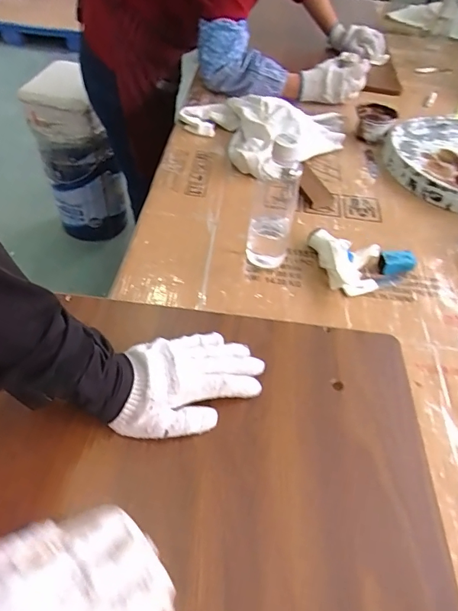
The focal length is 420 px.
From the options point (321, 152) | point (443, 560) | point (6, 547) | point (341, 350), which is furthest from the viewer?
point (321, 152)

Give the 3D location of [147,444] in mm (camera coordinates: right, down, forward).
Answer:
(-79, 135, 410)

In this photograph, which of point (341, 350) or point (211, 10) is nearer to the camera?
point (341, 350)

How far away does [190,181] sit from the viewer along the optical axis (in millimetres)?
721

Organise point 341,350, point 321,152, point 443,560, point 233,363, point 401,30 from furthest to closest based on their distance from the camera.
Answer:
point 401,30
point 321,152
point 341,350
point 233,363
point 443,560

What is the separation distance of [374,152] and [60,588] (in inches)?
32.41

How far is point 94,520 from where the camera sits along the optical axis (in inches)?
13.82

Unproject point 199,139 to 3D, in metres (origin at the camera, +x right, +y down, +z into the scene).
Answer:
(-0.056, -0.317, 0.810)

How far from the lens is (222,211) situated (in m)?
0.69

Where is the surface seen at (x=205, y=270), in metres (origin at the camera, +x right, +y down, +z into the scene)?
(-0.033, -0.049, 0.596)

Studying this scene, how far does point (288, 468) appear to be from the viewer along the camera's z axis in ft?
1.32

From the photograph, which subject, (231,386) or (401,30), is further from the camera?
(401,30)

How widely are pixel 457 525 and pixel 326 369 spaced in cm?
19.1

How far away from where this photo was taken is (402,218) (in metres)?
0.68

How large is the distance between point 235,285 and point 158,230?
6.38 inches

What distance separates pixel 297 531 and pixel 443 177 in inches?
24.57

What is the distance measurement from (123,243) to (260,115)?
1.06m

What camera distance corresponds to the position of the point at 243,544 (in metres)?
0.36

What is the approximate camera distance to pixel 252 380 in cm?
45.7

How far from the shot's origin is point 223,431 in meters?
0.43

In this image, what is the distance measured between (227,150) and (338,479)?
618 millimetres

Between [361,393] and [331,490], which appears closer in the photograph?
[331,490]

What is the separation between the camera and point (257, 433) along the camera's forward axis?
42.8cm
